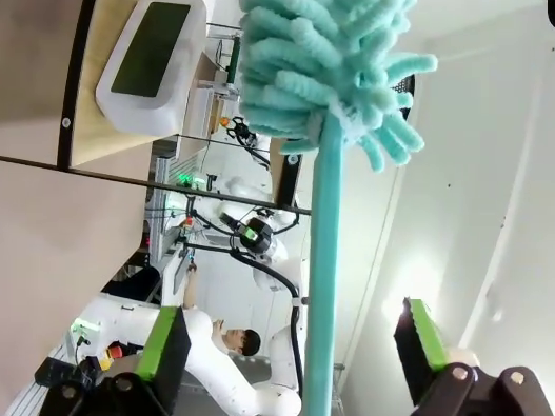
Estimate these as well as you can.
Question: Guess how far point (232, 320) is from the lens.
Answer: Approximately 423.2 cm.

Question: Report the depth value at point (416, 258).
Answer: Around 323.8 cm.

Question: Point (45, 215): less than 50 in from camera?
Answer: Yes.

